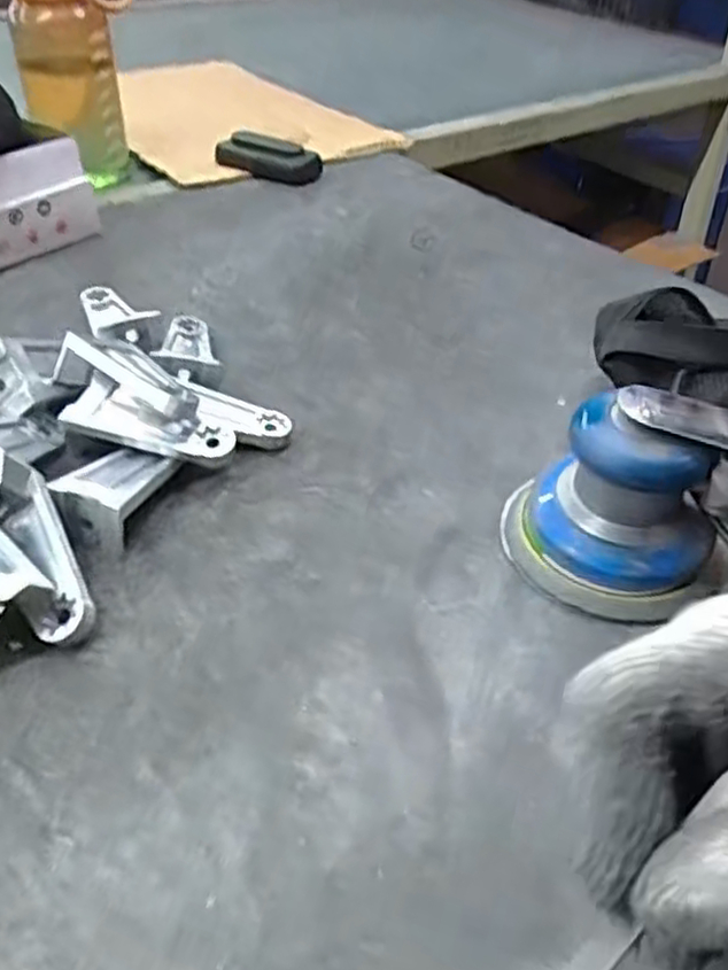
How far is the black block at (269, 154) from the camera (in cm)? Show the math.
Opposite edges: (216, 145), (322, 172)
True size: about 11.2 cm
Size in the image = sqrt((322 - 216)^2 + (172 - 145)^2) = 109 px
Focal length: about 830 px
Distance = focal length * true size / size in the image = 830 * 11.2 / 109 = 85.3 cm
